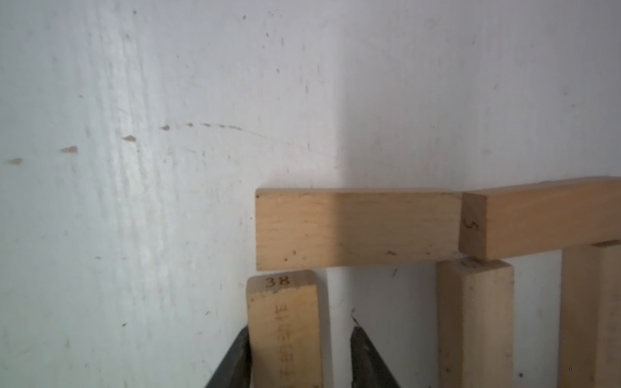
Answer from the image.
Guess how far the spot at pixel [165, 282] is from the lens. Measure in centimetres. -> About 8.7 cm
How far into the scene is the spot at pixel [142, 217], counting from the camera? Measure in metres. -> About 0.083 m
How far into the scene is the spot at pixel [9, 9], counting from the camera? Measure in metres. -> About 0.072 m
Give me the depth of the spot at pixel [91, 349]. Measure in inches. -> About 3.3 in
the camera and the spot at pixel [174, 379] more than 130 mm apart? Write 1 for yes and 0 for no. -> 0
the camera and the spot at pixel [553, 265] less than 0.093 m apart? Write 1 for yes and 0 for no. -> 0
